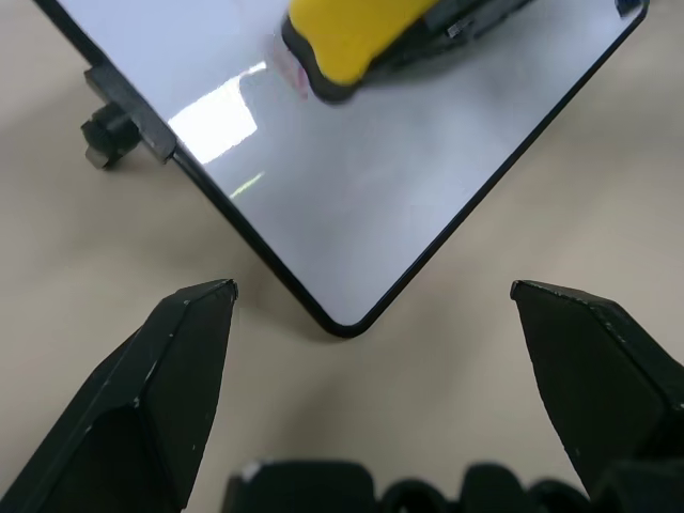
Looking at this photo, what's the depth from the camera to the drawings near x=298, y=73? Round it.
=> 5 inches
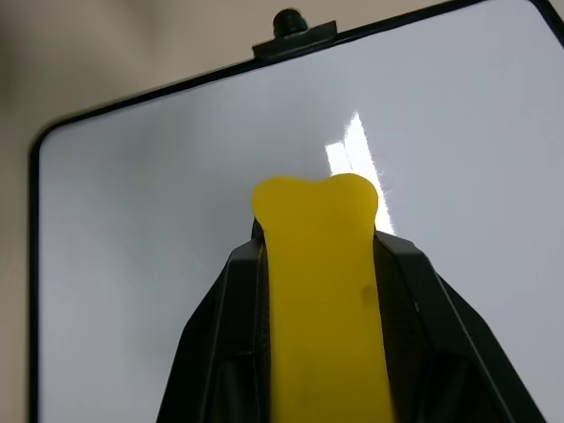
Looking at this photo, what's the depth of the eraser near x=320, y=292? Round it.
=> 3 inches
